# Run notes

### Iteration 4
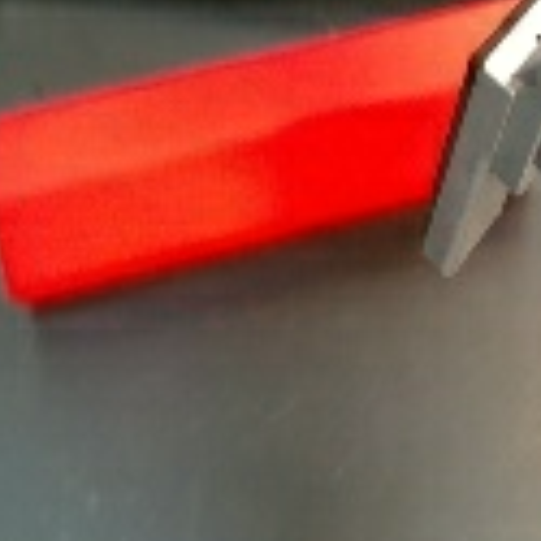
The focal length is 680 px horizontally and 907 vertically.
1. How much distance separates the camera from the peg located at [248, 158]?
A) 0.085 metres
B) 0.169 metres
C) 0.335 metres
B

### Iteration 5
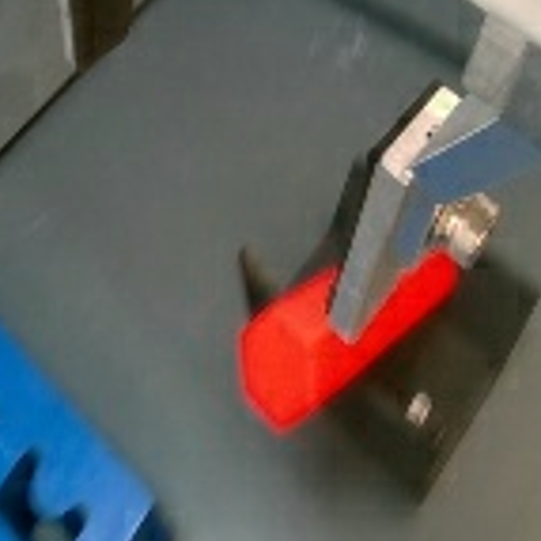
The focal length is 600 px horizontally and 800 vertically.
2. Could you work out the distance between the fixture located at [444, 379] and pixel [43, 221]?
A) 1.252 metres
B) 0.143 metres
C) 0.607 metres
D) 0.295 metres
D
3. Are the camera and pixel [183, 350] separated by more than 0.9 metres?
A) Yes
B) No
B
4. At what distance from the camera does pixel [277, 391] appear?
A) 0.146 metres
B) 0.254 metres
B

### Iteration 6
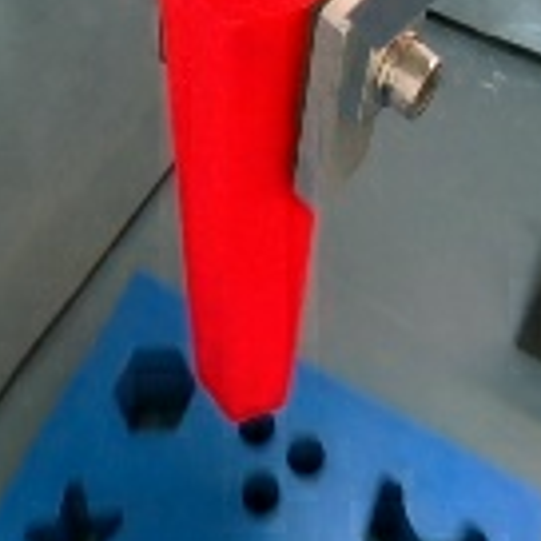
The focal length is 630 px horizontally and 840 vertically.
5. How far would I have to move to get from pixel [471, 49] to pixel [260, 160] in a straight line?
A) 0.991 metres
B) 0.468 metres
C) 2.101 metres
B
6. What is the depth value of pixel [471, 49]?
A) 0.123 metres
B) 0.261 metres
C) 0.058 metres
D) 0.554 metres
D
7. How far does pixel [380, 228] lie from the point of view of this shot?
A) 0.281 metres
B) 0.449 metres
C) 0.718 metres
B
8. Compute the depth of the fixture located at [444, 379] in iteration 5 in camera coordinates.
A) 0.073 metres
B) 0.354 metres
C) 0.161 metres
B
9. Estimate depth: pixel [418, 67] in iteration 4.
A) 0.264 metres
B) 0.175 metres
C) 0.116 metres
B
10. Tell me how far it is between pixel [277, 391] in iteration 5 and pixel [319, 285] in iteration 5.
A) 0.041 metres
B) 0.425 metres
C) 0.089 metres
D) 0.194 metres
A
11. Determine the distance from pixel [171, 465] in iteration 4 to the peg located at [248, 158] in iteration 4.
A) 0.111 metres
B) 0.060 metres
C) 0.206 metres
B
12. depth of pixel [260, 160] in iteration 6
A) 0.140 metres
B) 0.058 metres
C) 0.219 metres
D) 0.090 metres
A
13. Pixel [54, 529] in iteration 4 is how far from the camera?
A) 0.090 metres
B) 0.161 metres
B
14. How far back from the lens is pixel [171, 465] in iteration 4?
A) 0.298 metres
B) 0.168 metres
B
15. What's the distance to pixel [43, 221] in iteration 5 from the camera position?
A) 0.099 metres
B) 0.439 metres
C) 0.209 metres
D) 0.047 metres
B
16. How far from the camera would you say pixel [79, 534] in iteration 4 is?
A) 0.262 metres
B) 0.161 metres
B
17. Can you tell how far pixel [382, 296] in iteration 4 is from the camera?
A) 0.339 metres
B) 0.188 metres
B
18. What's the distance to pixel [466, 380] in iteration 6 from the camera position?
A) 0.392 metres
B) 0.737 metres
A
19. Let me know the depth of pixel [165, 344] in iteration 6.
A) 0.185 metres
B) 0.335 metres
B
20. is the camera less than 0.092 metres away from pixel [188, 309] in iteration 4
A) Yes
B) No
B
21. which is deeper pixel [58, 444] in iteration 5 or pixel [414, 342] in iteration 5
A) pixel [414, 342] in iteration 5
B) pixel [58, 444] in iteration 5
A
